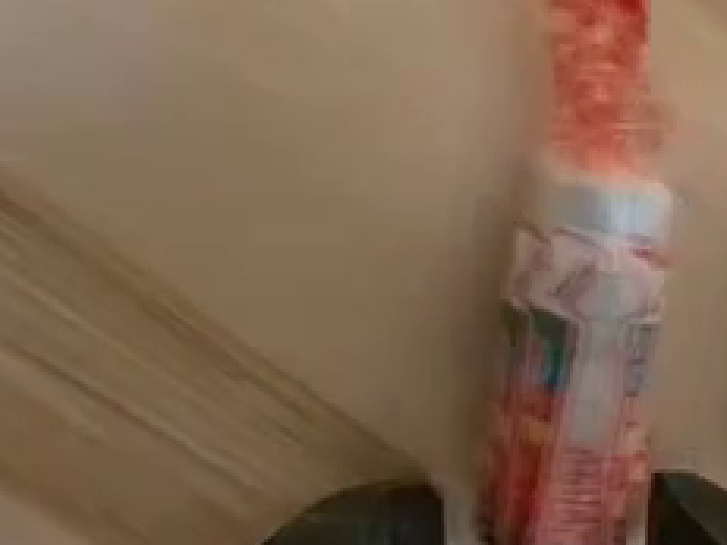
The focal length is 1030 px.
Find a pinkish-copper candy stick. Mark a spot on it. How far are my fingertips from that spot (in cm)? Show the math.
Where the fingertips would meet: pixel (545, 529), depth: about 10.9 cm
Pinkish-copper candy stick: pixel (568, 392), depth: about 9.8 cm
Forward = object depth - fingertip depth = 9.8 - 10.9 = -1.1 cm
Right of the fingertips: about 0.1 cm
Down from the fingertips: about -1.5 cm
Distance = sqrt(forward^2 + right^2 + down^2) = sqrt((-1.1)^2 + 0.1^2 + (-1.5)^2) = 1.9 cm
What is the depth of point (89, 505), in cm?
10.0
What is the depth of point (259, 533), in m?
0.10
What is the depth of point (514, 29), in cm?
9.6
